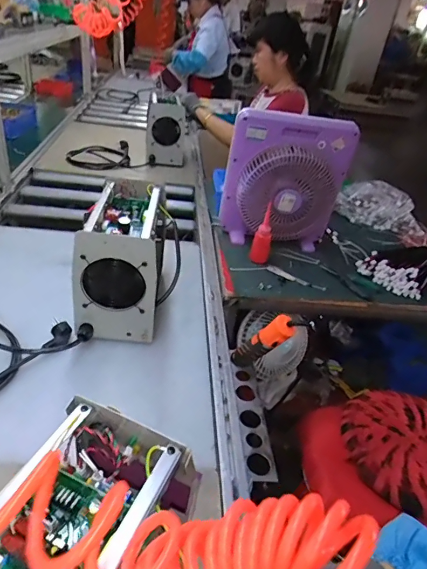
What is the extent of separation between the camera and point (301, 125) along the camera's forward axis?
3.495 ft

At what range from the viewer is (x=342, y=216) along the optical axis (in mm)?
1465

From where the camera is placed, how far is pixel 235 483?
24.70 inches

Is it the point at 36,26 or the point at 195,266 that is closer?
the point at 195,266

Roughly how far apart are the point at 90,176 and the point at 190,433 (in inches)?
50.75

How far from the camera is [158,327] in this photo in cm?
87.4

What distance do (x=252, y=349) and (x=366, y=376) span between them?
76.0 centimetres

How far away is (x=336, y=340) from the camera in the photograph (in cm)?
146.5

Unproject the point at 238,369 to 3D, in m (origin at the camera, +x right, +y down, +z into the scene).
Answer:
(0.051, 0.176, 0.859)

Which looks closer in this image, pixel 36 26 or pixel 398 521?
pixel 398 521

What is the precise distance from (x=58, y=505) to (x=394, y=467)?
2.378 feet

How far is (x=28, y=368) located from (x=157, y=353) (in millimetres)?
233

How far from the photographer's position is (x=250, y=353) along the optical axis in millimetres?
839

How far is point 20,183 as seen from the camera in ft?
4.832

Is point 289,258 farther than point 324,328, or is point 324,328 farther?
point 324,328

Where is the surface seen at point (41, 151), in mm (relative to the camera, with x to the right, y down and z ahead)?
(-668, -519, 1612)

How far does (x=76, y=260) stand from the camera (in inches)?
28.55

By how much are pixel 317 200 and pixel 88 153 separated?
1.061 m

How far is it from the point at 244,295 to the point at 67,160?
3.524ft

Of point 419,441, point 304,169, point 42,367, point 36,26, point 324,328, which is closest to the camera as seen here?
point 42,367

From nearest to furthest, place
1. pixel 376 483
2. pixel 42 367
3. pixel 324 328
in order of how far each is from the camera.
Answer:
pixel 42 367 → pixel 376 483 → pixel 324 328

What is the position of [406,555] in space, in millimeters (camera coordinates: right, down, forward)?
(158, 222, 339)

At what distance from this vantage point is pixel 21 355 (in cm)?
73.9
